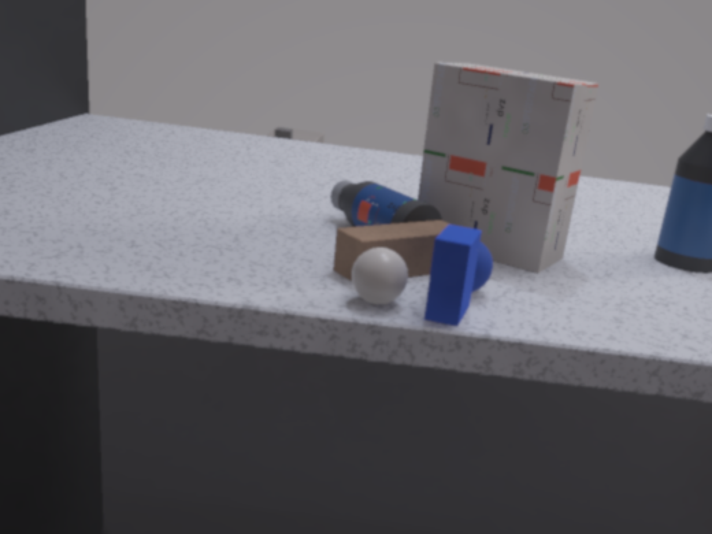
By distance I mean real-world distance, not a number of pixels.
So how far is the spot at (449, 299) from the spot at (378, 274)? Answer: 5 cm
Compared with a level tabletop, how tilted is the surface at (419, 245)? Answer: 90 deg
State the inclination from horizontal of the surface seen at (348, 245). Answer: 90 deg
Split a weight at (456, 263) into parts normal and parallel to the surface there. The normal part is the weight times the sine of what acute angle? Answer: 0 deg
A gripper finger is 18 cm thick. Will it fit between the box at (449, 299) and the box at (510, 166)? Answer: No
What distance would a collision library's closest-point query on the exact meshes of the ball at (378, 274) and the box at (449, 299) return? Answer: 2 cm
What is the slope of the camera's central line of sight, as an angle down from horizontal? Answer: 18 deg
